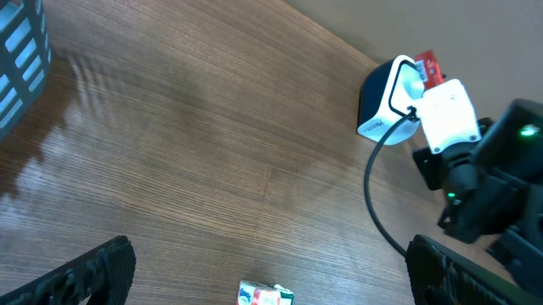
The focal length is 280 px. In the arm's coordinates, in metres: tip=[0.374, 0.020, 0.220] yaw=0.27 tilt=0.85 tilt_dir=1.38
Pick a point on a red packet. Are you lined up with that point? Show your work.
Red packet: at (427, 63)
Where the gripper would land if lowered vertically: (172, 237)
Offset right in the image ≈ 0.324 m
Offset up in the image ≈ 0.254 m
Image right, in the arm's axes = (cos(yaw), sin(yaw)) = (cos(0.27), sin(0.27)) = (0.964, 0.267)
Image up, in the arm's axes = (-sin(yaw), cos(yaw)) = (-0.267, 0.964)
Move = offset right × image right + offset up × image up = 0.324 × (0.964, 0.267) + 0.254 × (-0.267, 0.964) = (0.245, 0.331) m
Target = tip + move = (0.374, 0.020) + (0.245, 0.331) = (0.619, 0.351) m
Length of the move = √(0.245² + 0.331²) = 0.412 m
Lined up (within 0.02 m)? 0.412 ≥ 0.02, so no
